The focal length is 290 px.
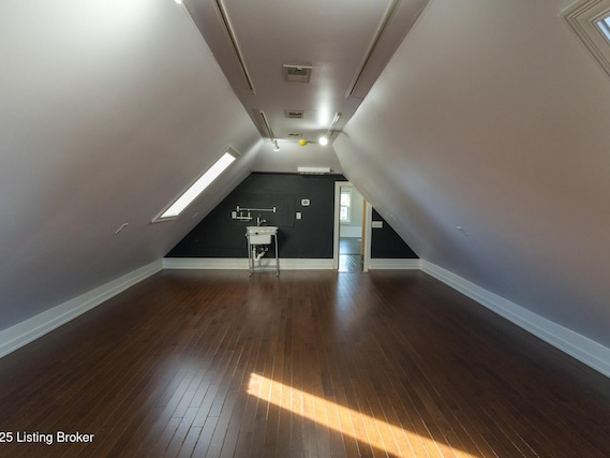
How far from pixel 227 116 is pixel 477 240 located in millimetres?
3057

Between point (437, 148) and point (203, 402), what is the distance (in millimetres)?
2740

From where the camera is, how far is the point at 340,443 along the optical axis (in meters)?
1.88

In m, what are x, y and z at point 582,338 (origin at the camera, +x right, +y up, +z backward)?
(2.84, -1.12, -2.90)

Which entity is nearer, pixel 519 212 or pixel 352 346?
pixel 519 212

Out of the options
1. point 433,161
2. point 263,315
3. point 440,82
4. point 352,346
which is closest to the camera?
point 440,82

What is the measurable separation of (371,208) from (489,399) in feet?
15.9

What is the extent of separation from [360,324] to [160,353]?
2.27 metres

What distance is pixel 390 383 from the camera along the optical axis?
2.51 m

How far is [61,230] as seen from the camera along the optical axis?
7.96 feet

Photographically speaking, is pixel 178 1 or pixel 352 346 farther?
pixel 352 346

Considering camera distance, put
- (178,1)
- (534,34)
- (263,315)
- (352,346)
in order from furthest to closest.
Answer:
1. (263,315)
2. (352,346)
3. (178,1)
4. (534,34)

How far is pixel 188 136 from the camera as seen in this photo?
2770 mm

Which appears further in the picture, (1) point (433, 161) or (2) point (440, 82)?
(1) point (433, 161)

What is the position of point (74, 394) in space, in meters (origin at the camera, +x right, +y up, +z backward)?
(-1.79, -1.28, -2.36)

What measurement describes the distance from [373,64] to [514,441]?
2.72 meters

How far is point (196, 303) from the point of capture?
4515mm

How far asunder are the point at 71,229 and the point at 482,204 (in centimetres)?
354

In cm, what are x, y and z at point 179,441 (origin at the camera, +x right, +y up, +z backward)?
(-79, -135, -190)

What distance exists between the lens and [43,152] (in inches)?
64.4

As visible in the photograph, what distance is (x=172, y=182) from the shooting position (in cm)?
337

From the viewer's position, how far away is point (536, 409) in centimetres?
218

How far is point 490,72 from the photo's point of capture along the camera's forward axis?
1459 mm
